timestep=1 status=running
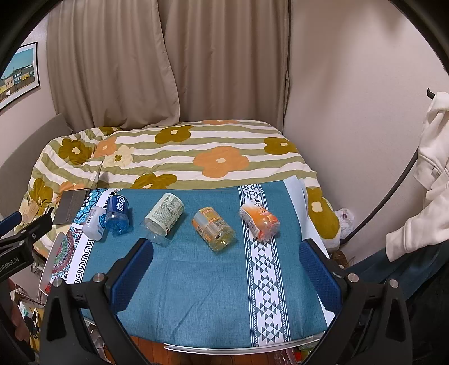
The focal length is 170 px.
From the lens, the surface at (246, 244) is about 14.5 inches away.
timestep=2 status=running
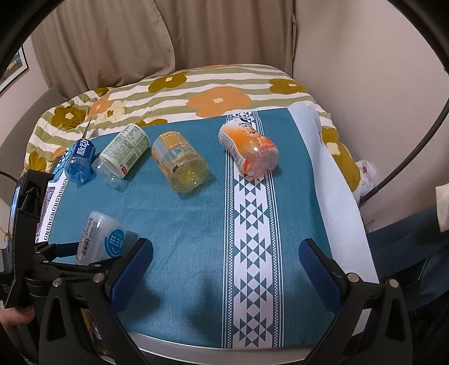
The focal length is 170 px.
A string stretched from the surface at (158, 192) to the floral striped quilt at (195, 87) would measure 31.3 inches.
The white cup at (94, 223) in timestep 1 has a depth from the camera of 13.2 inches.
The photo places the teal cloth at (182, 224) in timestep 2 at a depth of 8.9 inches.
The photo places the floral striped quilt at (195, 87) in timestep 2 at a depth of 31.7 inches.
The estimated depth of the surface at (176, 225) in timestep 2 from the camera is 8.8 inches.
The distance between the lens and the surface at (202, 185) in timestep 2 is 10.1 inches.
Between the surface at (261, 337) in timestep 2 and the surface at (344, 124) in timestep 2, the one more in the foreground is the surface at (261, 337) in timestep 2.
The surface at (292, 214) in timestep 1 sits 16.7 inches from the camera.
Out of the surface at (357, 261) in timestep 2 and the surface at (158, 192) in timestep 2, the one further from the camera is the surface at (158, 192) in timestep 2.
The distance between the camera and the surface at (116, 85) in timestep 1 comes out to 42.3 inches.
